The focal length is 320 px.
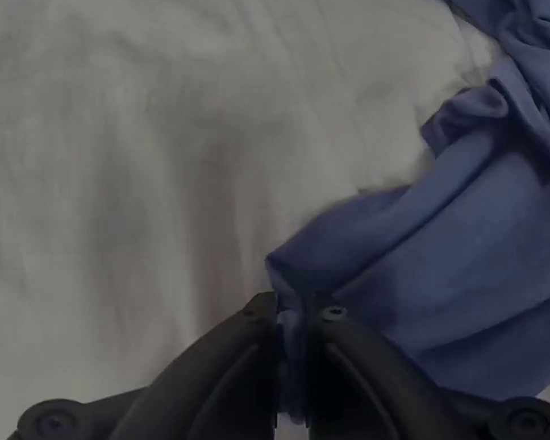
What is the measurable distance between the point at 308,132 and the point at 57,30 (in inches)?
6.30

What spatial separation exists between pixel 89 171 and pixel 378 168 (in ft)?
0.402

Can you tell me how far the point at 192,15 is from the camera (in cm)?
14.3

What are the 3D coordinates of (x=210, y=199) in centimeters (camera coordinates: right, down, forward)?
(-2.5, -0.8, 12.3)

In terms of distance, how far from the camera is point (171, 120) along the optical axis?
0.423 ft

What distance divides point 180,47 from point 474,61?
164mm

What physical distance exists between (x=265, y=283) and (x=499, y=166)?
10.9cm

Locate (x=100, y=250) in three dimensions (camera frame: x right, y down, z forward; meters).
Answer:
(-0.068, 0.014, 0.116)

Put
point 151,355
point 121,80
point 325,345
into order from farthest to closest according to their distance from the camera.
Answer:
point 121,80
point 151,355
point 325,345

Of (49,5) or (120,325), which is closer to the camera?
(120,325)

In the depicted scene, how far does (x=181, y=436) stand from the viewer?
0.168ft

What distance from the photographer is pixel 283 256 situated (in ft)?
0.386

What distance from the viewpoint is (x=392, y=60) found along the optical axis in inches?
5.60

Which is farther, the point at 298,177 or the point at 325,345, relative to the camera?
the point at 298,177

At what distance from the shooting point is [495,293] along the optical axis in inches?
4.43

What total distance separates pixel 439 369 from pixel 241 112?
0.445 feet

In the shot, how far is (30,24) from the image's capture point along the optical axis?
0.140 m

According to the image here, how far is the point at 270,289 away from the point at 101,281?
0.065m

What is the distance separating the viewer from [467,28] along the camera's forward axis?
6.06 inches

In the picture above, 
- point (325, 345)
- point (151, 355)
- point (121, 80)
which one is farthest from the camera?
point (121, 80)

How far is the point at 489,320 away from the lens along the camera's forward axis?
110 millimetres

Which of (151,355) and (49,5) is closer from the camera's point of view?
(151,355)

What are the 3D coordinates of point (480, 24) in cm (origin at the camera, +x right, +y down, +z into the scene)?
(13.4, -12.1, 15.2)
